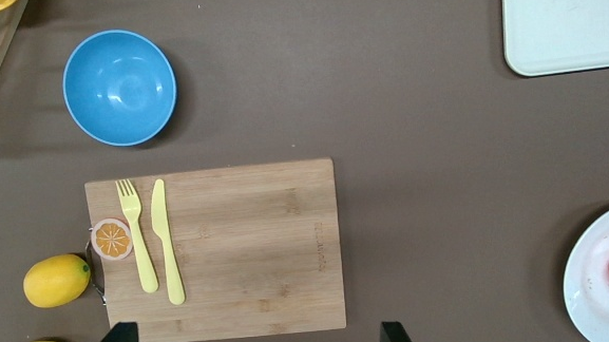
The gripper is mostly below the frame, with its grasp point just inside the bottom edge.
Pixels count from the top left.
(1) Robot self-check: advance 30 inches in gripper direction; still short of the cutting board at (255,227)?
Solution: no
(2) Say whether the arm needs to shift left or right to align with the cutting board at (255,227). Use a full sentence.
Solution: To center on the cutting board at (255,227), the arm must translate left.
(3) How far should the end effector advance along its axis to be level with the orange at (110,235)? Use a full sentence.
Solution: Only counting the approach direction, the orange at (110,235) is forward of the fingertip plane by 37.8 centimetres.
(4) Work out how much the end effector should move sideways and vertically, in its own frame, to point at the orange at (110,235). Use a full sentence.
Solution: To line the gripper up with the orange at (110,235) in its own frame, it should move 22.6 centimetres left and 5.1 centimetres down.
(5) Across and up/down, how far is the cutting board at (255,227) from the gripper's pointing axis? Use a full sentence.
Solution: The in-plane displacement from the gripper axis to the cutting board at (255,227) amounts to 3.1 centimetres left and 3.9 centimetres down.
